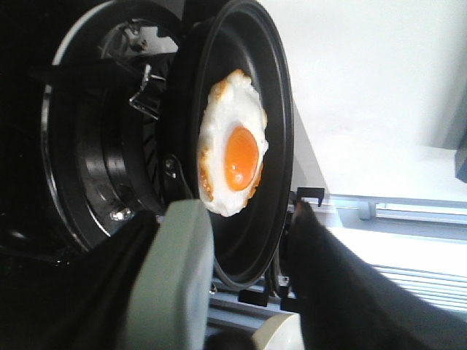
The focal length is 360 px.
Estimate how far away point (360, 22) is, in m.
0.479
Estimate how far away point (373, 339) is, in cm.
7.0
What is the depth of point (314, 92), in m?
0.649
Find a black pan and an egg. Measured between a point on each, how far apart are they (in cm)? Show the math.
Black pan: pixel (241, 38), depth ≈ 23.4 cm
Egg: pixel (232, 144), depth ≈ 22.4 cm
Offset in the image plane ≈ 6.9 cm
Depth offset = 23.4 − 22.4 = 1.0 cm
Straight-line distance = √(offset in the image plane² + depth offset²) = √(6.9² + 1.0²) = 7.0 cm
